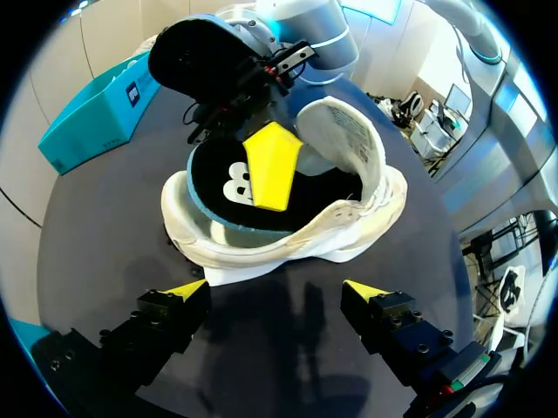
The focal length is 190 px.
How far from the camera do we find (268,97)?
9.9 centimetres

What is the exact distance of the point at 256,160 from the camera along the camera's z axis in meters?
0.09

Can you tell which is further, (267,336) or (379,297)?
(267,336)

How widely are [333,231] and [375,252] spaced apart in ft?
0.43

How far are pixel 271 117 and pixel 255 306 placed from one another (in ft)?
0.58

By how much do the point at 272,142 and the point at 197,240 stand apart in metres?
0.08

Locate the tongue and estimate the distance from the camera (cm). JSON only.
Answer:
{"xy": [344, 131], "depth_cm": 9.9}

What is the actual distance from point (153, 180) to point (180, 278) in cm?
16.1

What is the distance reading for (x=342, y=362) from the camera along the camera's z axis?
15.2 centimetres

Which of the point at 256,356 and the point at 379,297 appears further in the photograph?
the point at 256,356

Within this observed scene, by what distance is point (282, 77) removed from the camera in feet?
0.35

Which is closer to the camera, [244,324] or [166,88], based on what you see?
[244,324]

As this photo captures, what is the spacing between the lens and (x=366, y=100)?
42.4cm

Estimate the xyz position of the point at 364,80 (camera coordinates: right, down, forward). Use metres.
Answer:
(1.110, -1.702, 1.708)

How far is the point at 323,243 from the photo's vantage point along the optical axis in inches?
5.78

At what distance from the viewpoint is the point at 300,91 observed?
0.39 m

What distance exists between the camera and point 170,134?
11.30 inches

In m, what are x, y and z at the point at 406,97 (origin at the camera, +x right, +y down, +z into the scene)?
(2.064, -1.857, 1.946)
